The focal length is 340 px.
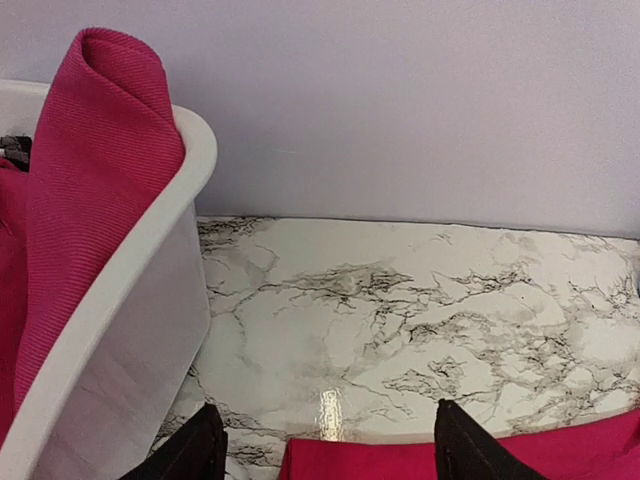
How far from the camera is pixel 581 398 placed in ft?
0.79

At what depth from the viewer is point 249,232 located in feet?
1.01

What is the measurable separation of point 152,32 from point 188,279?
0.16 m

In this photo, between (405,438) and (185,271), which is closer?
(185,271)

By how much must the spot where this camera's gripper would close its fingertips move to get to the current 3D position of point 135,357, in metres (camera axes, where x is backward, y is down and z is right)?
(-0.030, -0.006, -0.082)

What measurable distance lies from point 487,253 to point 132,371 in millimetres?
329

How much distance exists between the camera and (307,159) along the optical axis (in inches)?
10.62

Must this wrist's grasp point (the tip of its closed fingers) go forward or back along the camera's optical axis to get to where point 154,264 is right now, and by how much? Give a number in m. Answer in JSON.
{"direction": "forward", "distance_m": 0.025}

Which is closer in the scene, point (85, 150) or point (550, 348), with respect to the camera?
point (85, 150)

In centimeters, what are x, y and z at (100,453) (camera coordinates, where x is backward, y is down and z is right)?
(-10.7, 9.1, -10.0)

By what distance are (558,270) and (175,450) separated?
0.40 meters

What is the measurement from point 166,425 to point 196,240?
0.488ft

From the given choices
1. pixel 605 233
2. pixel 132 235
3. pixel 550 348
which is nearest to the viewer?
pixel 132 235

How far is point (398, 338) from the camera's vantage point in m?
0.27

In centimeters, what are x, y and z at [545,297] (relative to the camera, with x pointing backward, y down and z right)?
(-30.4, 5.4, 23.2)

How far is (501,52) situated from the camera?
190mm

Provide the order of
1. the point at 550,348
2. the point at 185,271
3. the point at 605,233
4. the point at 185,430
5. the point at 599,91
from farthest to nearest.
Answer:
1. the point at 605,233
2. the point at 550,348
3. the point at 599,91
4. the point at 185,271
5. the point at 185,430

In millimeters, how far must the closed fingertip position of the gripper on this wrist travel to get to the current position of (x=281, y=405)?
149

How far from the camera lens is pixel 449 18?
0.17m

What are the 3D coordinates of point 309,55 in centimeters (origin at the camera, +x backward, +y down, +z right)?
(-19.7, -12.5, -1.1)

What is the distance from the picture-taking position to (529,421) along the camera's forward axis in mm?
228

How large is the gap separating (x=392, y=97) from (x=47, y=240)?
0.23 metres

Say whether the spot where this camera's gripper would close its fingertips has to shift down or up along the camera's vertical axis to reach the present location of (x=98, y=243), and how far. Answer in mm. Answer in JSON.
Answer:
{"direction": "up", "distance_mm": 54}

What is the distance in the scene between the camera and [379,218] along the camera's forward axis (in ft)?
1.10

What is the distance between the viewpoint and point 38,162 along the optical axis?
93 mm

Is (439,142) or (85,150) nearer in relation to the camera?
(85,150)

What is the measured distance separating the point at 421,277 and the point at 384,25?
0.21 metres
